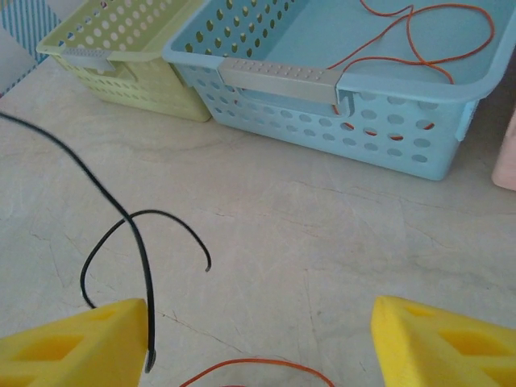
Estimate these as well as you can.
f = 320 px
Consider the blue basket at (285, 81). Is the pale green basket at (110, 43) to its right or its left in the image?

Left

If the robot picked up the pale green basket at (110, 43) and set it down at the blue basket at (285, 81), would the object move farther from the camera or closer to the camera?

Closer

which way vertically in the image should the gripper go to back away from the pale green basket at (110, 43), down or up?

Down

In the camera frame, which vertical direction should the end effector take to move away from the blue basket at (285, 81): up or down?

Down

